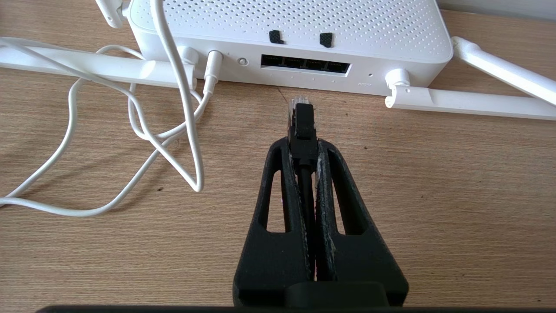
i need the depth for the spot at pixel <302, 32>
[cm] 16.4 centimetres
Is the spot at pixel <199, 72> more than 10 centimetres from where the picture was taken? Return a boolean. true
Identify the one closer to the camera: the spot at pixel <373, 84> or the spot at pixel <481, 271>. the spot at pixel <481, 271>
